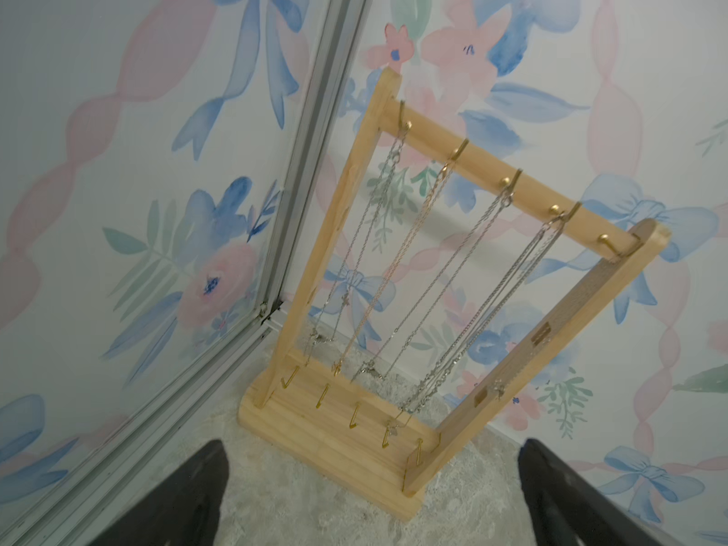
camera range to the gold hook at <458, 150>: 225 millimeters
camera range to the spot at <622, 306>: 392 millimeters
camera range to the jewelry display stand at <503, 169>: 222 millimeters
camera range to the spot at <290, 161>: 413 millimeters
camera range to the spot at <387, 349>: 545 millimeters
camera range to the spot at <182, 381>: 409 millimeters
